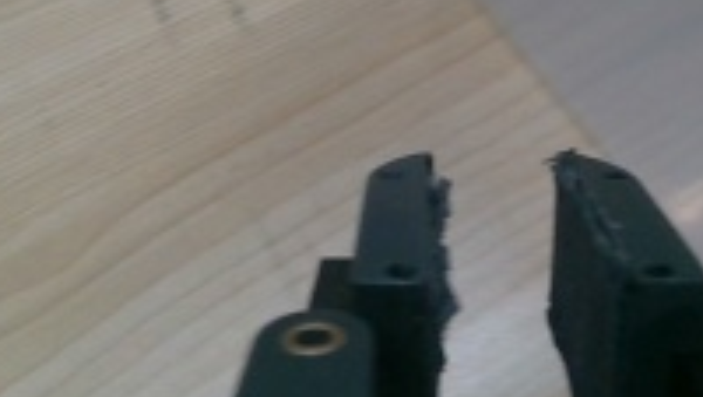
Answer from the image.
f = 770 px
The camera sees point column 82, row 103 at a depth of 9.0 inches.
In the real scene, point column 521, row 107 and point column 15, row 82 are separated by 5.9 inches, point to point.
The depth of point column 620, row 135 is 7.6 inches.
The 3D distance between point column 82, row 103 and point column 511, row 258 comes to 5.2 inches.
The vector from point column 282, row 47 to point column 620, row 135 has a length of 3.9 inches.
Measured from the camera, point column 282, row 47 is 8.8 inches away.
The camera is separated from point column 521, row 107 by 8.0 inches.
